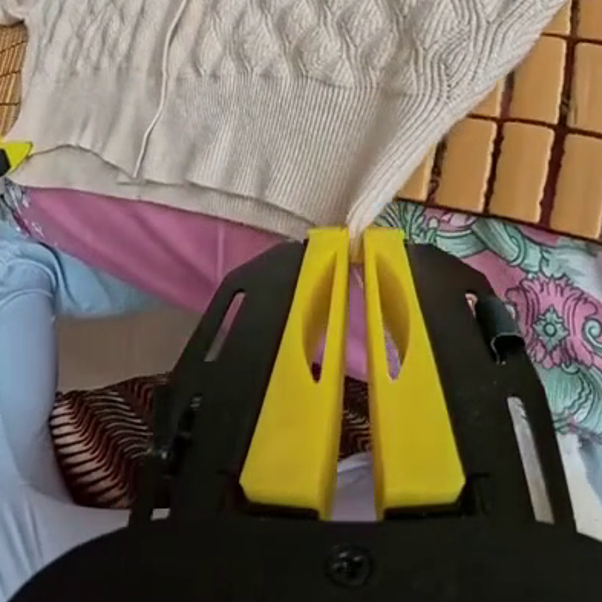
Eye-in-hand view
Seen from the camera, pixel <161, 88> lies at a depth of 243 millimetres.
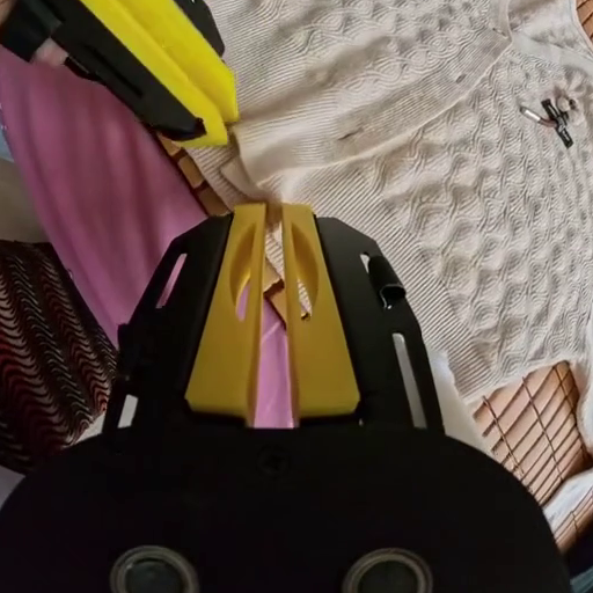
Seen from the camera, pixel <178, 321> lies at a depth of 76 millimetres.
